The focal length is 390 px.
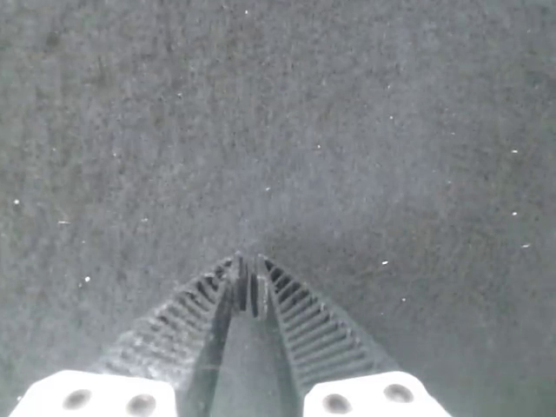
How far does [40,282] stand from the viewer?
0.14 meters

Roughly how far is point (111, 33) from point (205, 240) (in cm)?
8.5

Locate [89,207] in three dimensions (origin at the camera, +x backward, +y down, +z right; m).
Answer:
(-0.144, 0.001, -0.067)

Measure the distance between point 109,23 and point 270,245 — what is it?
0.10m

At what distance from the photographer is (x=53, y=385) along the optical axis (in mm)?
77

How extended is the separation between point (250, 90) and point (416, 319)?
107 millimetres

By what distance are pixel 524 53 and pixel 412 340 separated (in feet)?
0.39

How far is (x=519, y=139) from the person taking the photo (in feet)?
0.50

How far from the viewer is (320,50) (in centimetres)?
15.1

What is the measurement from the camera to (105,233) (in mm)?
143

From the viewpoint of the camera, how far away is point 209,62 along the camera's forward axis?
0.15 metres

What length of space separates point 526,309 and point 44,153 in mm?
190

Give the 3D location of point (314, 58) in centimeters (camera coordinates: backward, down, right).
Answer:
(-15.1, -5.6, 1.6)

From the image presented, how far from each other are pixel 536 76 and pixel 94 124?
0.17 meters

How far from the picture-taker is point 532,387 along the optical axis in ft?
0.49

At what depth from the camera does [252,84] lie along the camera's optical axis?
150 mm

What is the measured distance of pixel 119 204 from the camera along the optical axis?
14.5 centimetres

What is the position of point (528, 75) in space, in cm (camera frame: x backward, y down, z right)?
(-15.3, -5.0, 9.9)
